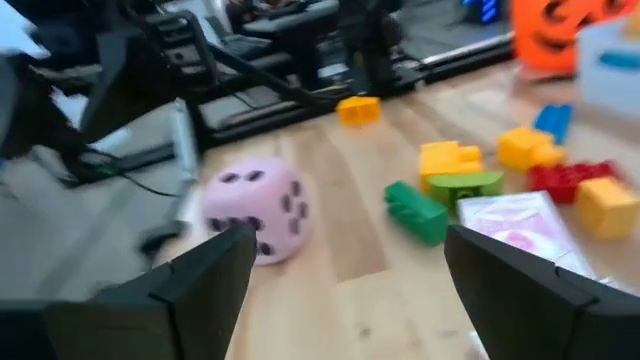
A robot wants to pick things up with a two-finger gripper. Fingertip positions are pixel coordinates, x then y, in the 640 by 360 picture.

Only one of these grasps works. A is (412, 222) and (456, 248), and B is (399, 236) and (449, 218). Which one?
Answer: B

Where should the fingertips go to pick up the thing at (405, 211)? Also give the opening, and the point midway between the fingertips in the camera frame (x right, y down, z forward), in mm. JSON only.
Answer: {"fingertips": [[408, 246], [457, 223]], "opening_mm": 48, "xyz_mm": [96, 44, 275]}

